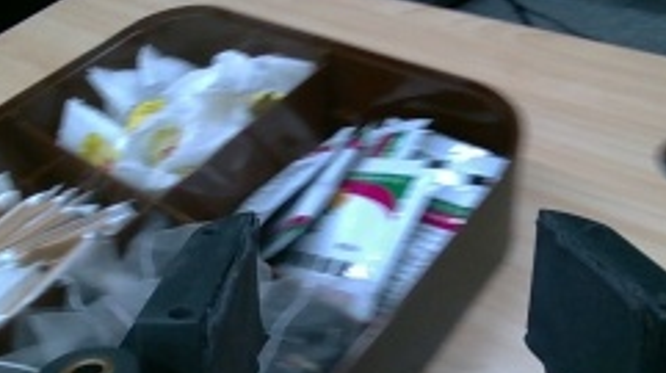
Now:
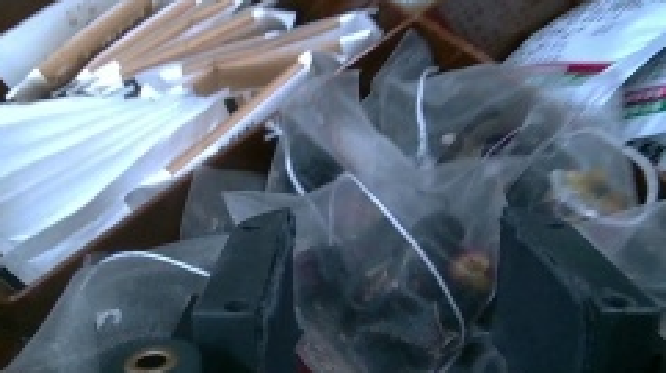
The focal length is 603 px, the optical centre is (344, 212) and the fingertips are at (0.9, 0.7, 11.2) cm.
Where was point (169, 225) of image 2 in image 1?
[4, 346]
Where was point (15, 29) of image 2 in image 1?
out of view
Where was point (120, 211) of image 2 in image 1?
out of view
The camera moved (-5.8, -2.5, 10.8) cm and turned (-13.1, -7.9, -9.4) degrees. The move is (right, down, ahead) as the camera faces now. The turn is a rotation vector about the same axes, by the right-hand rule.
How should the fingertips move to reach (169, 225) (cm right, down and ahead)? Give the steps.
Match in image 1: (4, 346)
Lens distortion: small
With the camera's turn undone = (4, 346) rotated by (13.1, 7.9, 9.4) degrees = (105, 156)
Shift in y = 156 − 225 = -69 px
Pixels from centre = 156 − 212 = -56 px
Depth = (focal length × move down − pixels from centre × move ahead) ÷ shift = (603 × (-2.5) − (-56) × 10.8) ÷ (-69) = (-1507.5 − (-604.8)) ÷ (-69) = -902.7 ÷ (-69) = 13.1 cm
Right of the camera = (x − centre x) × depth ÷ focal length = (169 − 344) × 13.1 ÷ 603 = -3.8 cm
Down from the camera = (y − centre y) × depth ÷ focal length = (225 − 212) × 13.1 ÷ 603 = 0.3 cm
Offset = (right, down, depth) − fingertips = (-3.8, 0.3, 13.1) − (0.9, 0.7, 11.2) = (-4.7, -0.4, 1.9) cm
If I closed now, would that point be between the fingertips? no
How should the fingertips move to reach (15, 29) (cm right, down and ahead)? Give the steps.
Match in image 1: out of view, so can't triangulate
Depth by eye ≈ 18.5 cm
Right of the camera = (x − centre x) × depth ÷ focal length = (15 − 344) × 18.5 ÷ 603 = -10.1 cm
Down from the camera = (y − centre y) × depth ÷ focal length = (29 − 212) × 18.5 ÷ 603 = -5.6 cm
Offset = (right, down, depth) − fingertips = (-10.1, -5.6, 18.5) − (0.9, 0.7, 11.2) = (-11.0, -6.3, 7.3) cm
If I closed now, would that point be between the fingertips? no
